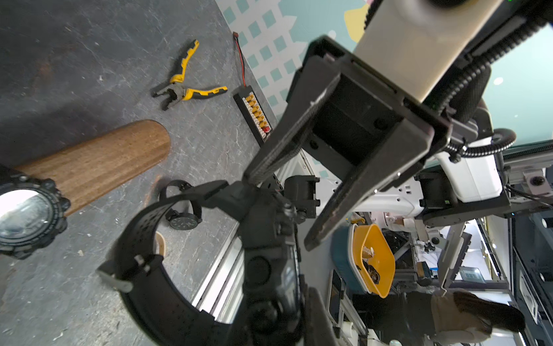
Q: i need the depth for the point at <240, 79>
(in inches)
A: Looks like 23 in.
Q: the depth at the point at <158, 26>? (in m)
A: Around 0.41 m.
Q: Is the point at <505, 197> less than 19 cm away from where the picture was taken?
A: no
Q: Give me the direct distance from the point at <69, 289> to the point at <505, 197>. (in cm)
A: About 58 cm.
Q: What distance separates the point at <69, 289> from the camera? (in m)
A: About 0.24 m from the camera.
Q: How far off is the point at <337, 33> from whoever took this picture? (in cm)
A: Depth: 55 cm.
